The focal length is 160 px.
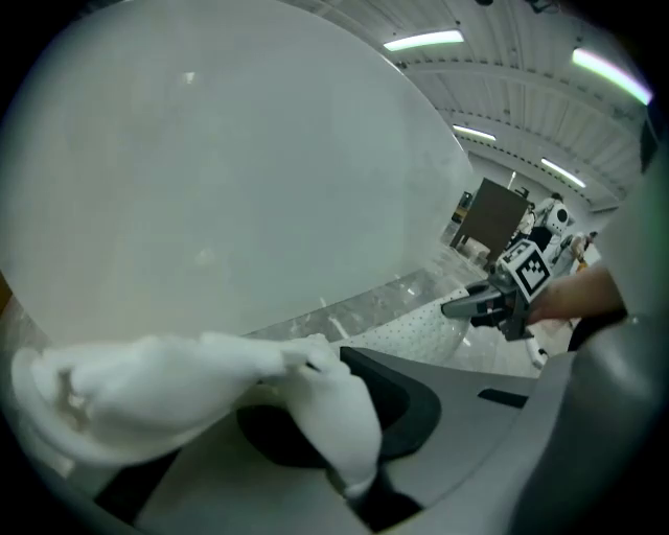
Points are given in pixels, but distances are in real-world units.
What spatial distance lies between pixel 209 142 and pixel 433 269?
3.392ft

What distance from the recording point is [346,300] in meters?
0.488

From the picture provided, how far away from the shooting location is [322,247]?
0.308 meters

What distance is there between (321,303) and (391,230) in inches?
10.92

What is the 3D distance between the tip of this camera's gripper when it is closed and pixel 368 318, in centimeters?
36.5

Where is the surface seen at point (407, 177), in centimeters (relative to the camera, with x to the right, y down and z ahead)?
(17.1, -21.4, 31.9)

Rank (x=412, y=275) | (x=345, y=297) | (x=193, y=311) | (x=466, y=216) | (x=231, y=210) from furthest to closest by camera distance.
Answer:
(x=466, y=216) → (x=412, y=275) → (x=345, y=297) → (x=193, y=311) → (x=231, y=210)

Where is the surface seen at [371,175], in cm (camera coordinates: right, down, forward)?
(7.1, -17.6, 26.7)

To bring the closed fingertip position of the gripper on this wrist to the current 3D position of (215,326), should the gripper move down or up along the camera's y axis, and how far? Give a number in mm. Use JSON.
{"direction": "down", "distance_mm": 58}

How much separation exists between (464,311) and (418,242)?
423mm

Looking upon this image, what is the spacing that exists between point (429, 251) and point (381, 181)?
22.34 inches

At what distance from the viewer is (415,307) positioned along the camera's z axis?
1.736 feet

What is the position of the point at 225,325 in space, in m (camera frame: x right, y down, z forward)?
(-0.214, 0.113, 0.267)

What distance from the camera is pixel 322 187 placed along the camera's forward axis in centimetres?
23.2

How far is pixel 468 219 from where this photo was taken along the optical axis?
1.244 metres

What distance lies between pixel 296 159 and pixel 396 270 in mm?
530

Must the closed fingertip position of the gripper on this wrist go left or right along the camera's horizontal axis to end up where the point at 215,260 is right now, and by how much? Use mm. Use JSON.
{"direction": "left", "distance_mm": 178}

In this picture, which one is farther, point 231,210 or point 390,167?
point 390,167

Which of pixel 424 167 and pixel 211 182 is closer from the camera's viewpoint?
pixel 211 182

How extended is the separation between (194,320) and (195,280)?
0.089 metres

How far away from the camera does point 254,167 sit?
16.2 cm

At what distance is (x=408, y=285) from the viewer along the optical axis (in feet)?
2.083

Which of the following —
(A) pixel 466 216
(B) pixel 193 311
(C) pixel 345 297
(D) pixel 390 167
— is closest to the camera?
(B) pixel 193 311

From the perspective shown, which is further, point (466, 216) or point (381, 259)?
point (466, 216)

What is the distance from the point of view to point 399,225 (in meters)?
0.419

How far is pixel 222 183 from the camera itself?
15.0 centimetres

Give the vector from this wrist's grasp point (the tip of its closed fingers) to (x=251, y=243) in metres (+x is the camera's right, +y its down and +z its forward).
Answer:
(-0.131, -0.090, 0.109)
